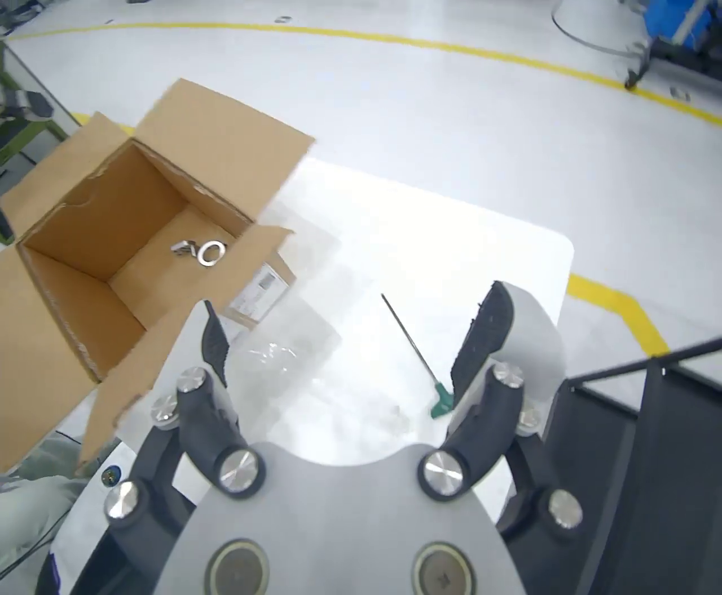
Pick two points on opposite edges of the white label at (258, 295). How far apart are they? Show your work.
Actual size: about 7.3 cm
Edge pixels: (243, 314), (277, 273)
Apparent size = sqrt((277 - 243)^2 + (314 - 273)^2) = 53 px
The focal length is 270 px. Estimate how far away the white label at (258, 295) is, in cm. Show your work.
Depth = focal length * actual size / apparent size = 270 * 7.3 / 53 = 37.2 cm
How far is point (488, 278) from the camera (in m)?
0.411
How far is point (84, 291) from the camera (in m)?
0.403
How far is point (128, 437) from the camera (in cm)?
39.1
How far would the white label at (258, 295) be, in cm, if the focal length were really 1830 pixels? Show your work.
Depth = focal length * actual size / apparent size = 1830 * 7.3 / 53 = 252.1 cm
